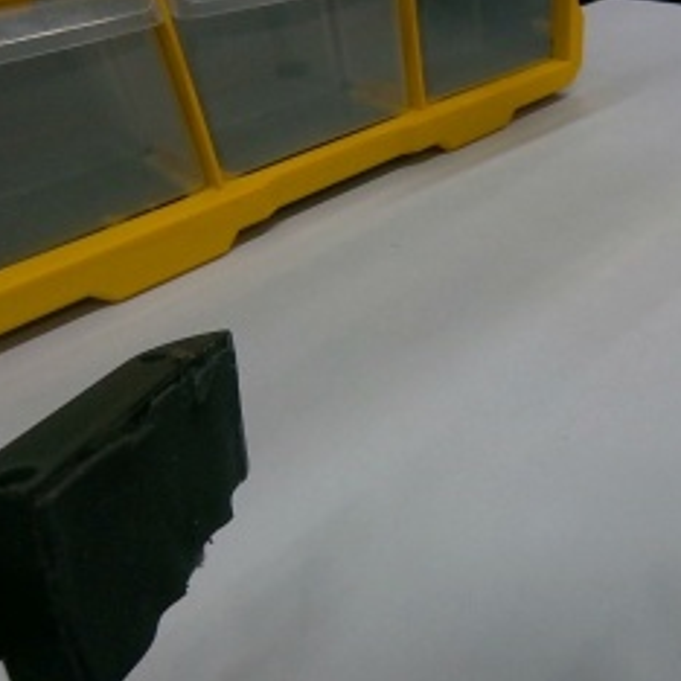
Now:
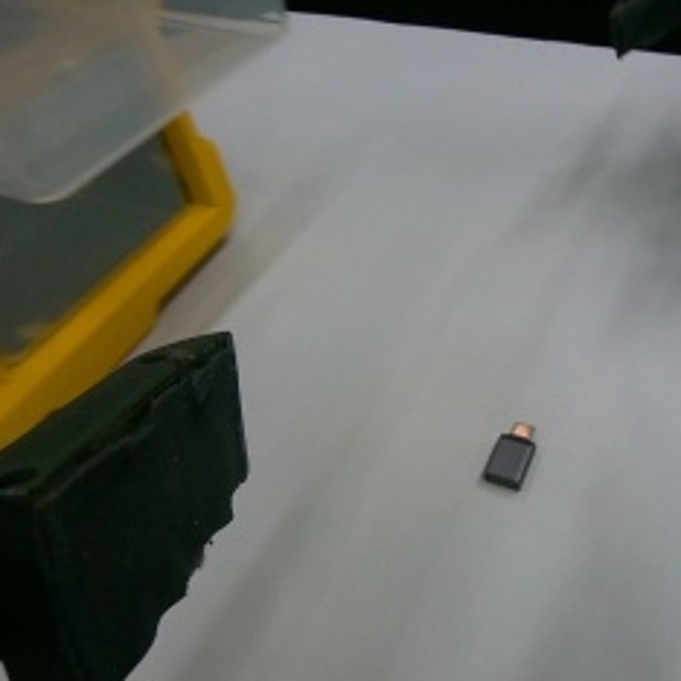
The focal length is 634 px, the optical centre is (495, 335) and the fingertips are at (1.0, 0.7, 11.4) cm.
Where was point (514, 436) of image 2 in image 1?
out of view
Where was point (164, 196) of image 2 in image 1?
[538, 42]
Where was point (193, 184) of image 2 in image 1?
[558, 43]
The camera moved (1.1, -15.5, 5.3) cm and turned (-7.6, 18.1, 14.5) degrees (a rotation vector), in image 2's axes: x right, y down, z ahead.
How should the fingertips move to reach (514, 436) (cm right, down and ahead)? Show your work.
Same point in image 1: out of view, so can't triangulate
Depth by eye ≈ 24.1 cm
Right of the camera = (x - centre x) · depth / focal length = (514 - 495) · 24.1 / 634 = 0.7 cm
Down from the camera = (y - centre y) · depth / focal length = (436 - 335) · 24.1 / 634 = 3.8 cm
Offset = (right, down, depth) - fingertips = (0.7, 3.8, 24.1) - (1.0, 0.7, 11.4) = (-0.3, 3.1, 12.7) cm
If I closed now, would that point be between the fingertips? no
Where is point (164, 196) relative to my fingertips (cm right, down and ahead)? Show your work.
Same point in image 1: (538, 42)
Lens distortion: small
With the camera's turn undone = (538, 42) rotated by (7.6, -18.1, -14.5) degrees = (234, -60)
Parallax in y = -60 - 196 = -256 px
Pixels from centre = -60 - 335 = -395 px
Depth = (focal length · move down - pixels from centre · move ahead) / parallax = (634 · (-15.5) - (-395) · 5.3) / (-256) = (-9827 - (-2093.5)) / (-256) = -7733.5 / (-256) = 30.2 cm
Right of the camera ≈ -15.9 cm
Down from the camera ≈ -6.7 cm
Offset = (right, down, depth) - fingertips = (-15.9, -6.7, 30.2) - (1.0, 0.7, 11.4) = (-16.9, -7.4, 18.8) cm
If I closed now, would that point be between the fingertips? no
